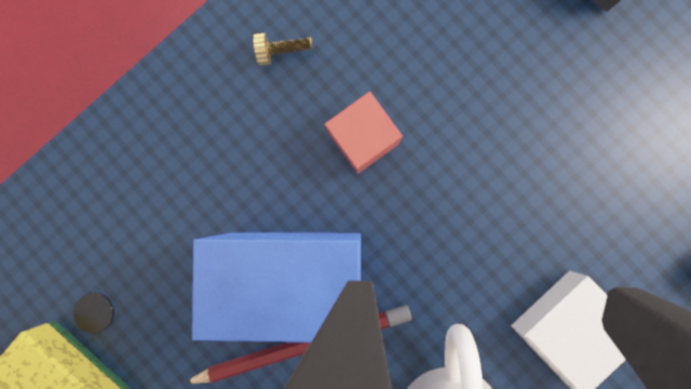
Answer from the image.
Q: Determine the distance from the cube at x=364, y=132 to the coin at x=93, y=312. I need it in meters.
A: About 0.209 meters.
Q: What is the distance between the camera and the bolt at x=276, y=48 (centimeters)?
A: About 27.8 centimeters.
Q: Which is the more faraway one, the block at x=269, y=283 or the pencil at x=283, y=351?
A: The pencil.
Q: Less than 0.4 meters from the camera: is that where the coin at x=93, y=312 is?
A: Yes.
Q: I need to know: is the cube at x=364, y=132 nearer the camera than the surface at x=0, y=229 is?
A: Yes.
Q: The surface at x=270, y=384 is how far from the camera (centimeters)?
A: About 28.3 centimeters.
